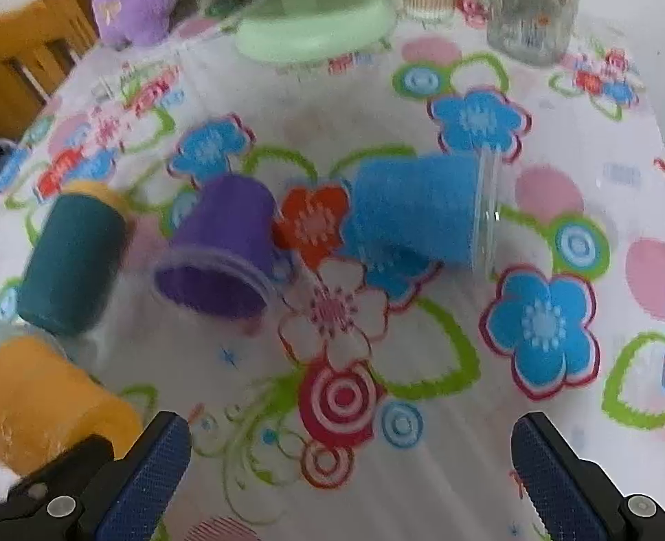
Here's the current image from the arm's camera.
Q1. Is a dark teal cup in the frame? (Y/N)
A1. Y

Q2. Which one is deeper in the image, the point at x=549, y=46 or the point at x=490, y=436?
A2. the point at x=549, y=46

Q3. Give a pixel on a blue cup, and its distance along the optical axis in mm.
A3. x=419, y=219, 221 mm

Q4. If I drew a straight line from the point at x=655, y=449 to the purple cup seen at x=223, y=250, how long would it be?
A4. 277 mm

